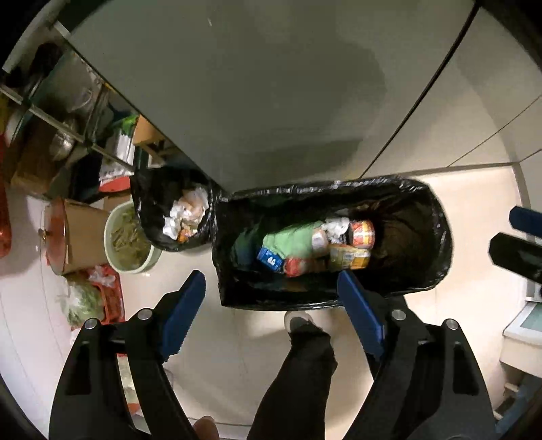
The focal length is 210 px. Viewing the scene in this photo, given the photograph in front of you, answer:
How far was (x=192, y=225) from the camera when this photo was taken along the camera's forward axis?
618 mm

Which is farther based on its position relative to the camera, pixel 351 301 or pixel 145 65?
pixel 145 65

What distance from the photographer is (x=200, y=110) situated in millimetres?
220

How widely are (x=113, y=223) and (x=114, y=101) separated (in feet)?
1.678

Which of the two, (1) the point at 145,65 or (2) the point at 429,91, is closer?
(1) the point at 145,65

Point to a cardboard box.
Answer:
(78, 233)

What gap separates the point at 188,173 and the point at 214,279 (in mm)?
363

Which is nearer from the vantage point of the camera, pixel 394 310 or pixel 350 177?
pixel 394 310

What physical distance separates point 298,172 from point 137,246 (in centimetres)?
67.0

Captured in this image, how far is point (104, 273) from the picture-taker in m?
0.685

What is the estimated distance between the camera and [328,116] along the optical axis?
0.279 meters

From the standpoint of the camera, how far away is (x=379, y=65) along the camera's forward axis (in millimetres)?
169

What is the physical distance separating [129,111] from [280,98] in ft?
2.692

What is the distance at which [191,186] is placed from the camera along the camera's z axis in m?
0.595

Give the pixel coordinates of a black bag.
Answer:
(437, 243)

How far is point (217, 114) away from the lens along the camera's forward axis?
0.238 m

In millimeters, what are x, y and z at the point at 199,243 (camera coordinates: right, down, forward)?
(-179, 55, 483)

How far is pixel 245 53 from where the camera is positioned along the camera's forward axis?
0.149 meters

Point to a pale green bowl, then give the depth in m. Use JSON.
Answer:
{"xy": [129, 237], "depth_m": 0.699}

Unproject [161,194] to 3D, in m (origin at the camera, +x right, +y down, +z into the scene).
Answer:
(-0.326, -0.078, 0.547)
